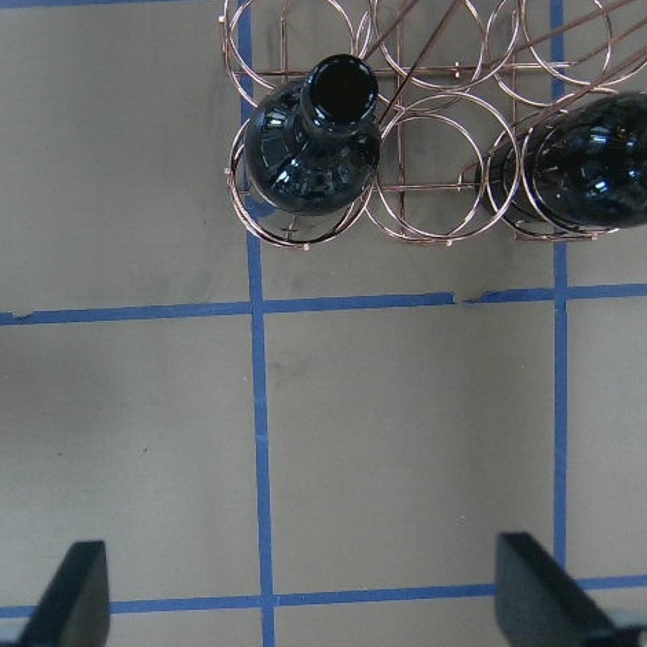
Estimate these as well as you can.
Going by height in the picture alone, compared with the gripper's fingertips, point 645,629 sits lower.
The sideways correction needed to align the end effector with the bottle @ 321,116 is 14 millimetres right.
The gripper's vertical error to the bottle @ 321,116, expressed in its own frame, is 125 millimetres up.
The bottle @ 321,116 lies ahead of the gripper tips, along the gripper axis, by 86 millimetres.
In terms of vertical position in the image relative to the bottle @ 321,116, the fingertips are further down.
